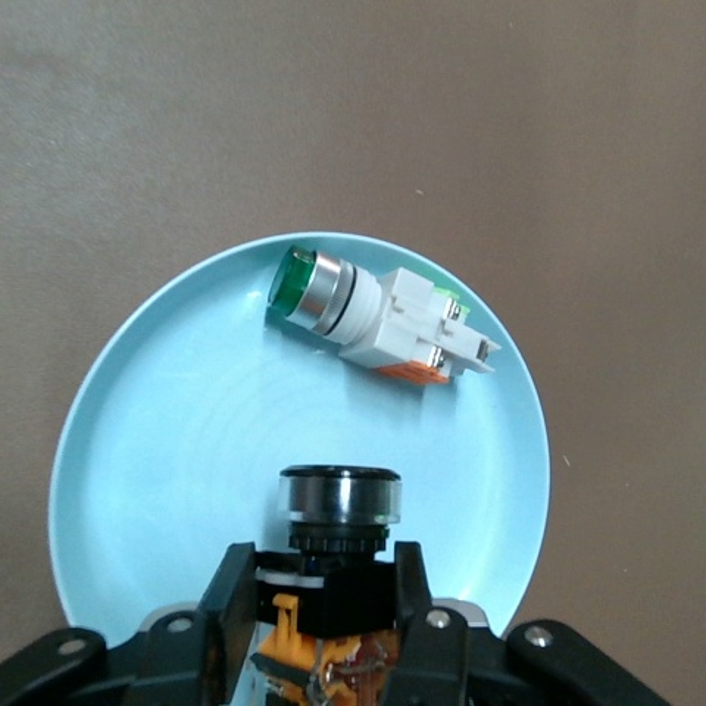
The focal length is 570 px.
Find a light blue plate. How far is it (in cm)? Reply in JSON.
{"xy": [211, 396], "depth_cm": 20.2}
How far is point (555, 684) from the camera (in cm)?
9.5
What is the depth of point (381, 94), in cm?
23.3
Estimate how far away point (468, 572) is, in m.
0.237
